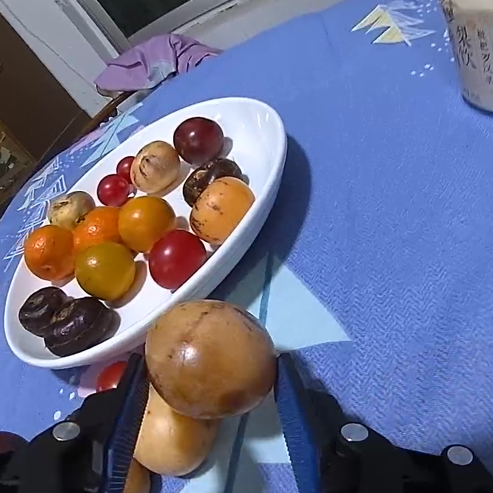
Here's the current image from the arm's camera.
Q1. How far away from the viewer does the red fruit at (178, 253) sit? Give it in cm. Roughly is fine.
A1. 19 cm

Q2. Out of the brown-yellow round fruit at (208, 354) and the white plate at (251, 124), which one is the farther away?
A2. the white plate

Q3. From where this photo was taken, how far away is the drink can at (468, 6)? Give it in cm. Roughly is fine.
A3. 12 cm

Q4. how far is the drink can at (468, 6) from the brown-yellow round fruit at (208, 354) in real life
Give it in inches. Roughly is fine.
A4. 9 in

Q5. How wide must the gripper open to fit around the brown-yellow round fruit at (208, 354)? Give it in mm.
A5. 40 mm

